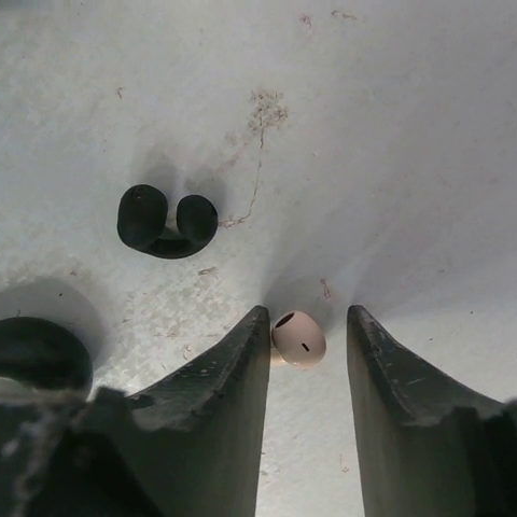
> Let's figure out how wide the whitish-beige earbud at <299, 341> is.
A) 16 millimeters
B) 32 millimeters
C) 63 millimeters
A)
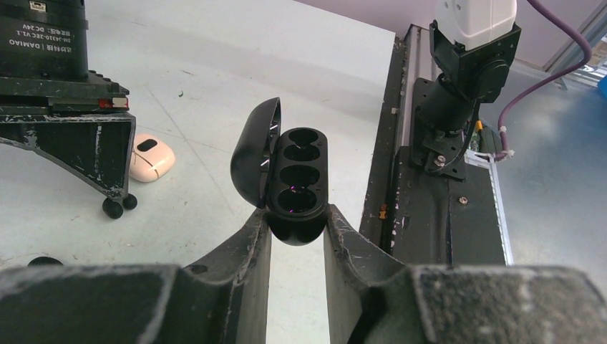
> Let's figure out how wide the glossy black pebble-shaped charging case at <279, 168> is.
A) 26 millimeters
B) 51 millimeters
B)
